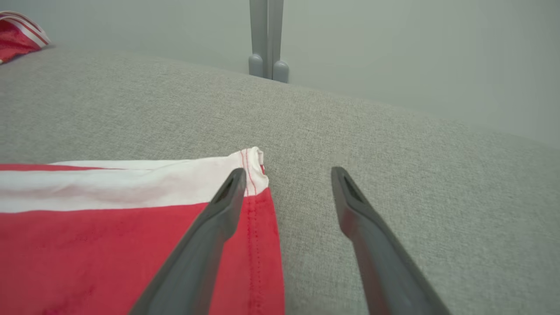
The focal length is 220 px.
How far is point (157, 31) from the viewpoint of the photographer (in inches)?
22.47

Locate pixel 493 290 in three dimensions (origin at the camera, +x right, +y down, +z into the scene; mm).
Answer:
(141, 89, 134)

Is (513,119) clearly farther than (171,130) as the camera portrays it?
Yes

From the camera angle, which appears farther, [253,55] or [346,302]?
[253,55]

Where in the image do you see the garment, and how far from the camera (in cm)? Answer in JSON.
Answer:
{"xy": [87, 244], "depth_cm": 12.4}

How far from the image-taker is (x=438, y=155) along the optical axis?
8.06 inches

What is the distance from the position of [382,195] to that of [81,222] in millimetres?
211

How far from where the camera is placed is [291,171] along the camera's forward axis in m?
0.177

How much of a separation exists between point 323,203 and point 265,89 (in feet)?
0.515

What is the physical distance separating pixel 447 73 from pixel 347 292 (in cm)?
52.4

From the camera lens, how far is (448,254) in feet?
0.478

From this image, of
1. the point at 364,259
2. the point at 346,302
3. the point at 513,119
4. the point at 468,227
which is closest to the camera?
the point at 364,259

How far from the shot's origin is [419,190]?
0.581ft

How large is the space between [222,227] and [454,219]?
0.180m

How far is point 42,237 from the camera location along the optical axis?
4.91 inches

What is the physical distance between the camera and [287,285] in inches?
4.96

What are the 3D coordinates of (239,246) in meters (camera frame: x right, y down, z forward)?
(-0.024, 0.053, 0.127)

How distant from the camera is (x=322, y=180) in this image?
174 millimetres
